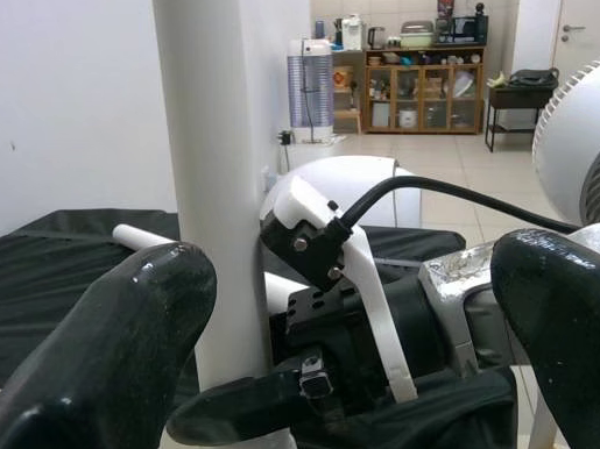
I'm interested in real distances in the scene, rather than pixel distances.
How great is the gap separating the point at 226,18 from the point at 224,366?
15.2 centimetres

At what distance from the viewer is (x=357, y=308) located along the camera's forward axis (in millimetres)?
211

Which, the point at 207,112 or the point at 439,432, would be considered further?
the point at 439,432

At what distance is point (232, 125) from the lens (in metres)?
0.20

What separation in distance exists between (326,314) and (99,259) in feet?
1.27

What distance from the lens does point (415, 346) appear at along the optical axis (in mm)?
214

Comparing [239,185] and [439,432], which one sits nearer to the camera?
[239,185]

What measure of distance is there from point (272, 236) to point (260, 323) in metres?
0.04

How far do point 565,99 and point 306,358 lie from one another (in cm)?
34.1

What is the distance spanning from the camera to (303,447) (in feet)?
0.90

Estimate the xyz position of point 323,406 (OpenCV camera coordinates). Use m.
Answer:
(0.011, 0.082, 0.211)

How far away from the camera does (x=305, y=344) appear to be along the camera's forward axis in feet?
0.72

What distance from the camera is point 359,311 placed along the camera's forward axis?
21.0 cm

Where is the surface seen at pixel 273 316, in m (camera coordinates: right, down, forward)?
(-0.013, 0.048, 0.247)

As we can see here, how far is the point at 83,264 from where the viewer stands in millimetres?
517

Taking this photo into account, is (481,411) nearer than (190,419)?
No

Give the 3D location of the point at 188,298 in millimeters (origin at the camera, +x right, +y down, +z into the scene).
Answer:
(-20, 13, 86)

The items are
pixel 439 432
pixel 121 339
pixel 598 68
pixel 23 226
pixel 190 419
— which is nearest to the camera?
pixel 121 339

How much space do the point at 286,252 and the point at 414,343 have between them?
7.2 centimetres

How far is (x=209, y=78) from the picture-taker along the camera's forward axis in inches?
7.34

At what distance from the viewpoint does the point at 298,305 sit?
0.23 metres

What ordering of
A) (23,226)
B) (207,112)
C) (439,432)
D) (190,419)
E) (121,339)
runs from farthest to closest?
(23,226)
(439,432)
(190,419)
(207,112)
(121,339)

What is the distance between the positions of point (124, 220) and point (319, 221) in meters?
0.49
